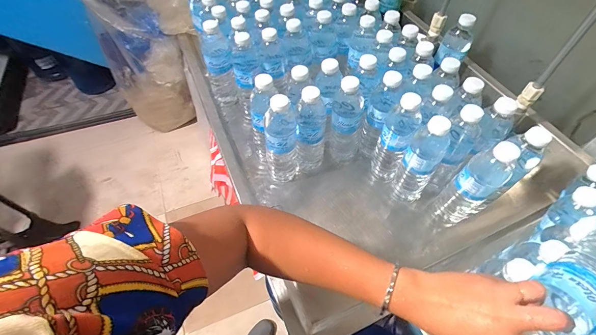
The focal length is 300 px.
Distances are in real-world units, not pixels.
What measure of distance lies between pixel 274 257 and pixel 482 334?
8.45 inches

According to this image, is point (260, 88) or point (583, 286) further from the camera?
point (260, 88)

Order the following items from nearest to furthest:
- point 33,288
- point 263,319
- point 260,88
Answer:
point 33,288, point 260,88, point 263,319

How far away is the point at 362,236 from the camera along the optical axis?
2.033ft

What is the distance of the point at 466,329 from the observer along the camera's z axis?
0.946 ft

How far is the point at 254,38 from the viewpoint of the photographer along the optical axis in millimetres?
646

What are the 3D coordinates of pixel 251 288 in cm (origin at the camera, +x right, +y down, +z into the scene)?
(-20.7, 54.0, 132.8)

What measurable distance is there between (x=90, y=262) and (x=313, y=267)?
21.4 centimetres

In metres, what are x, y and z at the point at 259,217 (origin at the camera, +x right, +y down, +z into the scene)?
(-0.047, 0.060, 0.357)

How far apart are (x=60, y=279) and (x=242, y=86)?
0.597 metres

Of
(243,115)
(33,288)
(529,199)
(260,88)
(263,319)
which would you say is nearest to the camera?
(33,288)

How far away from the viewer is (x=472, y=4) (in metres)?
0.708

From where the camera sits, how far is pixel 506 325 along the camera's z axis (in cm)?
27.3

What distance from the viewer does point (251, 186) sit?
2.164 ft

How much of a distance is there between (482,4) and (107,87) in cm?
243.1

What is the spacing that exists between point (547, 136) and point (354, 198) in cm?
33.8

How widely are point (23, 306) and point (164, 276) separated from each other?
0.089 meters

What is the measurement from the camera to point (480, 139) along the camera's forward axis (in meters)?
0.521

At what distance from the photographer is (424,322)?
305mm

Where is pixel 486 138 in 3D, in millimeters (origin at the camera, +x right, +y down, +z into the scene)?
(331, -51, 524)

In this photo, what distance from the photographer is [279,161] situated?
644 millimetres

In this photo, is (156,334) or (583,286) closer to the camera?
(156,334)
